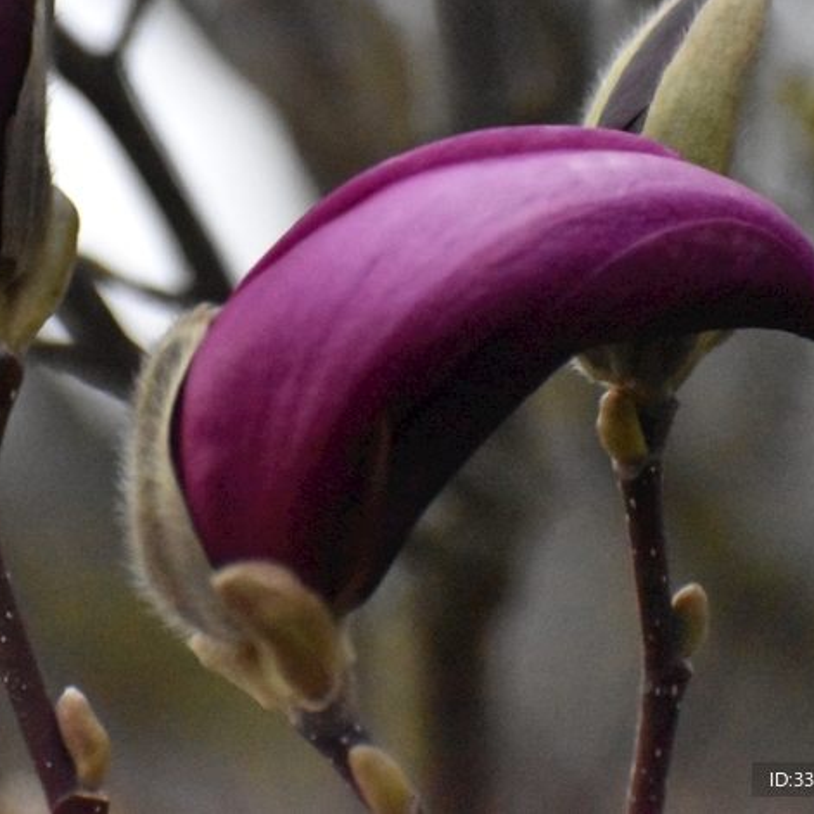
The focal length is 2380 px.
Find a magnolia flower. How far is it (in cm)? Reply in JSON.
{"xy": [420, 365], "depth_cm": 19.9}
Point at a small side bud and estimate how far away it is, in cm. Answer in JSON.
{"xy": [692, 63], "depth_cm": 22.1}
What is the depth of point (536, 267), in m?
0.196
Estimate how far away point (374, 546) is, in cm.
20.8
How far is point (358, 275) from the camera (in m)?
0.198
